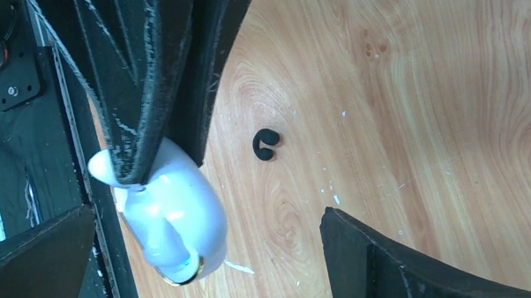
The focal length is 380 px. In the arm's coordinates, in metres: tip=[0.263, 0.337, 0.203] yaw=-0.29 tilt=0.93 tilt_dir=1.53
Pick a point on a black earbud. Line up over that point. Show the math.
Black earbud: at (266, 136)
Going straight down, the gripper lands at: (202, 217)
Gap right in the image ≈ -0.009 m, after correcting for the viewing angle (in raw pixels, the point is right of the landing spot)
Gap up in the image ≈ 0.050 m
Image right, in the arm's axes = (cos(yaw), sin(yaw)) = (cos(-0.29), sin(-0.29)) = (0.958, -0.286)
Image up, in the arm's axes = (-sin(yaw), cos(yaw)) = (0.286, 0.958)
Move = gap right × image right + gap up × image up = -0.009 × (0.958, -0.286) + 0.050 × (0.286, 0.958) = (0.006, 0.050) m
New position = tip + move = (0.263, 0.337) + (0.006, 0.050) = (0.269, 0.387) m
Distance to move = √(0.006² + 0.050²) = 0.050 m
Lined up before the move (within 0.02 m)? 0.050 ≥ 0.02, so no
